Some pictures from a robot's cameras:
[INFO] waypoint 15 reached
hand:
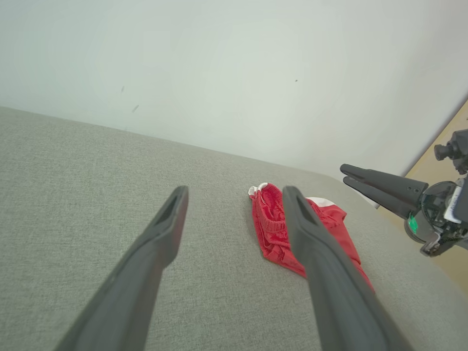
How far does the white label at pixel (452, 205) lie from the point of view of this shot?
Around 19.6 cm.
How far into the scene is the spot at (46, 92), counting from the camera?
Estimated at 43.6 cm.
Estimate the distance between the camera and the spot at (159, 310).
Around 18.3 cm.
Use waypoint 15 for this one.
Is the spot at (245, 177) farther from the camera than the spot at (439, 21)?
Nope
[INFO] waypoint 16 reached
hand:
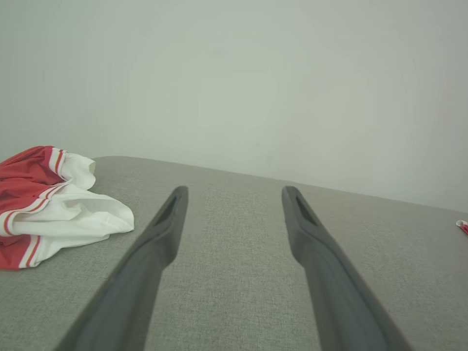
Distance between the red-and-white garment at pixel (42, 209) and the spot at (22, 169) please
About 9.5 cm apart.
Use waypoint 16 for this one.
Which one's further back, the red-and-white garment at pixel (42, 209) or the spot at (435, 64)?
That would be the spot at (435, 64).
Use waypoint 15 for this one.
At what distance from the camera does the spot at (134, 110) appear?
Depth: 51.8 cm.
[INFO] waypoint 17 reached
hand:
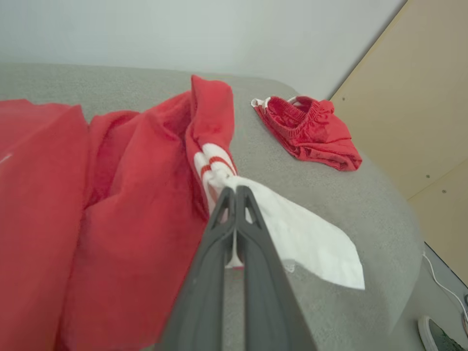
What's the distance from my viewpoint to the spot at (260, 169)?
Around 29.6 cm.
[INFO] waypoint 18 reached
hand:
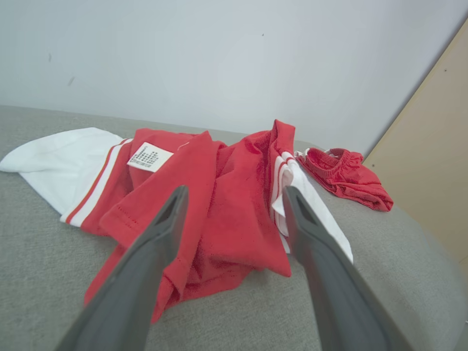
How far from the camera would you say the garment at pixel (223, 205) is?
18.4 cm from the camera.
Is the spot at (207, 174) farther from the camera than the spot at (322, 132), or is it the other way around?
the spot at (322, 132)
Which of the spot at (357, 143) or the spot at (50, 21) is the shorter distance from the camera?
The spot at (50, 21) is closer to the camera.
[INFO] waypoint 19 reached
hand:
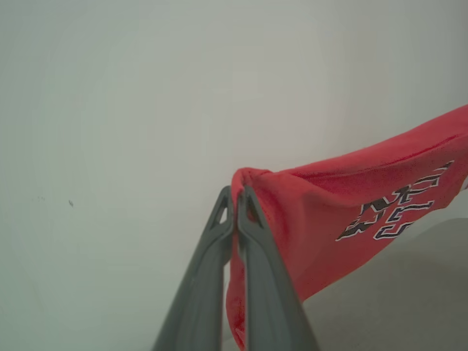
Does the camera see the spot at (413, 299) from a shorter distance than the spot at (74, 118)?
Nope
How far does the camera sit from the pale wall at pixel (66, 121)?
Depth: 26.3 cm.
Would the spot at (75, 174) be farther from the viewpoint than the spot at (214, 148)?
Nope
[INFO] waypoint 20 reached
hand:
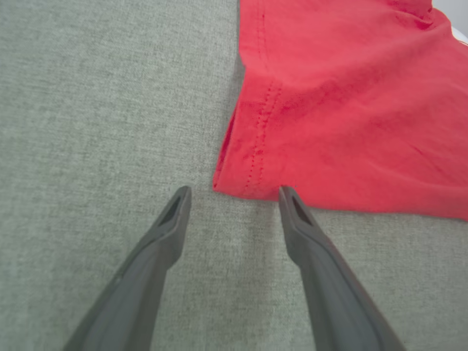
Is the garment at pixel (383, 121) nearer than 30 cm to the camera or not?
Yep
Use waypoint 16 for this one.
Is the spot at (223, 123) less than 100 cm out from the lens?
Yep
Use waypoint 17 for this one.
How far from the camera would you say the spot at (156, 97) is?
I'd estimate 29.8 cm.
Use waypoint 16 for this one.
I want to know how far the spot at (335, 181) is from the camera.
Approximately 67.3 cm.
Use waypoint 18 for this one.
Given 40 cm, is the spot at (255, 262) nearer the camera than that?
Yep
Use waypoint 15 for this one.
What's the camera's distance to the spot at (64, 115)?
Around 46.8 cm.
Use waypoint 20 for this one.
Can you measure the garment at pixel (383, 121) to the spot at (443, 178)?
Estimated: 6.0 cm.
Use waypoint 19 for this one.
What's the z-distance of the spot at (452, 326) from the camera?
Roughly 32.2 cm.
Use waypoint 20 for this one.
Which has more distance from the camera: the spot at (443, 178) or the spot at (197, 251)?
Farther: the spot at (443, 178)
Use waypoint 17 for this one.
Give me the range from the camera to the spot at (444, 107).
Its depth is about 78.4 cm.
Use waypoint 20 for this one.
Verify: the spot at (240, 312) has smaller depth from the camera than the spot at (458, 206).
Yep
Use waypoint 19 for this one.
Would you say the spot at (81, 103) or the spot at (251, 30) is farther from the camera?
Looks like the spot at (251, 30).
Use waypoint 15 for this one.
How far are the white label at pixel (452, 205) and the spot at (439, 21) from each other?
Somewhere around 80.1 cm.
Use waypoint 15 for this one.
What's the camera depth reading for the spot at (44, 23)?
The camera is 38.4 cm from the spot at (44, 23).
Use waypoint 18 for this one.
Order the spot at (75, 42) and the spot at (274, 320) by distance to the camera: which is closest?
The spot at (274, 320), I think.
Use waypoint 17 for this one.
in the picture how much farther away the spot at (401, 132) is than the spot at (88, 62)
About 48.4 cm.
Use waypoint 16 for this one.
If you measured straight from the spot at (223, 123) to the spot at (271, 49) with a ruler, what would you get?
Close to 20.4 cm.
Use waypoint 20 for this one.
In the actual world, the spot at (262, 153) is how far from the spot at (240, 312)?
About 6.9 cm, straight-line.
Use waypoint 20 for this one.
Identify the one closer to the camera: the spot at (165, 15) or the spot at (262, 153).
The spot at (262, 153) is nearer.
